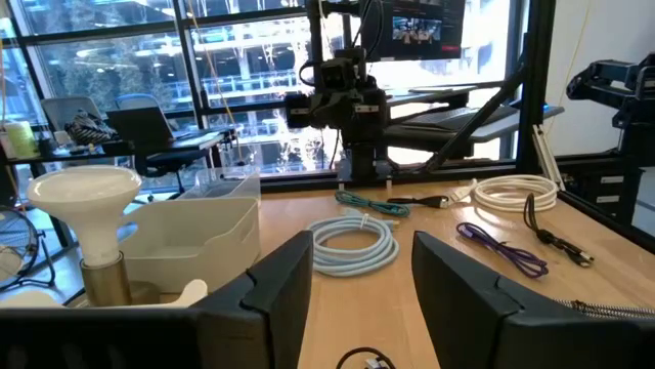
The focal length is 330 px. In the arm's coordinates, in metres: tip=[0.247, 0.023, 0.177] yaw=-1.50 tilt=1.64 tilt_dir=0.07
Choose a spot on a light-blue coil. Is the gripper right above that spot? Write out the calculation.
Light-blue coil: pixel (352, 241)
Going straight down, the gripper lands: below the image
Offset right in the image ≈ 0.008 m
Offset up in the image ≈ 0.379 m
Image right, in the arm's axes = (cos(yaw), sin(yaw)) = (cos(-1.50), sin(-1.50)) = (0.071, -0.997)
Image up, in the arm's axes = (-sin(yaw), cos(yaw)) = (0.997, 0.071)
Move = offset right × image right + offset up × image up = 0.008 × (0.071, -0.997) + 0.379 × (0.997, 0.071) = (0.378, 0.019) m
Goal = tip + move = (0.247, 0.023) + (0.378, 0.019) = (0.625, 0.042) m
Length of the move = √(0.378² + 0.019²) = 0.378 m
Lined up (within 0.02 m)? 0.378 ≥ 0.02, so no
